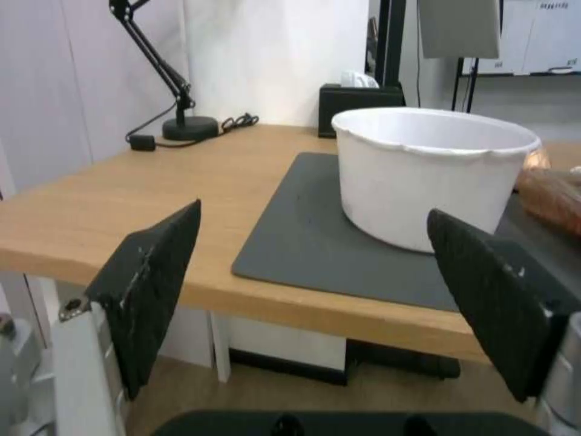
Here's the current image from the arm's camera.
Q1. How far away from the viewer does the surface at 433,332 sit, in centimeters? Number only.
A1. 26.1

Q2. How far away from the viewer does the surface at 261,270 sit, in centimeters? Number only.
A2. 31.4

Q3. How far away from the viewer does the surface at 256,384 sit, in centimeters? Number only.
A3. 117.3

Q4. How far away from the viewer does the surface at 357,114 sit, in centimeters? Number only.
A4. 45.3

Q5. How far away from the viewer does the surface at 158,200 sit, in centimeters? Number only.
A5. 45.6

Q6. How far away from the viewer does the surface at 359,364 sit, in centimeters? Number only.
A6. 123.9

